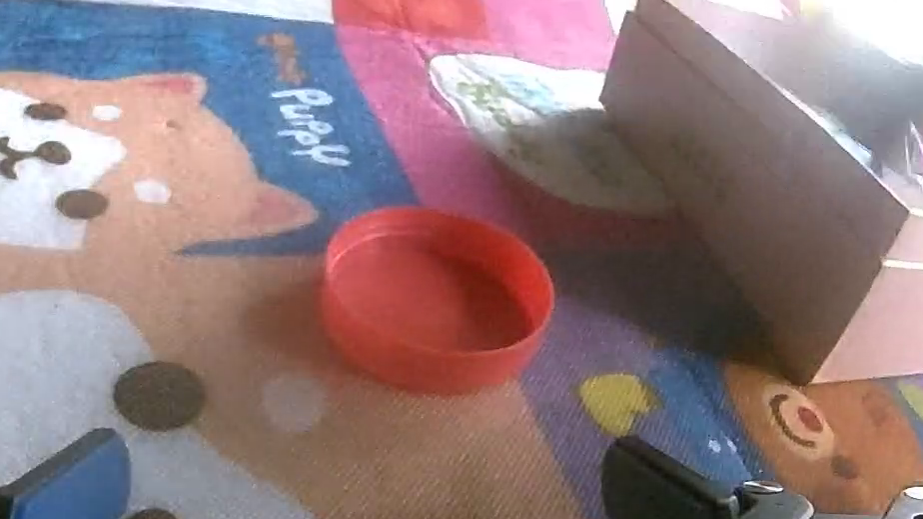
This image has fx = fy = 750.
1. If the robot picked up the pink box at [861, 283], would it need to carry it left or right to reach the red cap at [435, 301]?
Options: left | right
left
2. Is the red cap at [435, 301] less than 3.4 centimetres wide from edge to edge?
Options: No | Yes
No
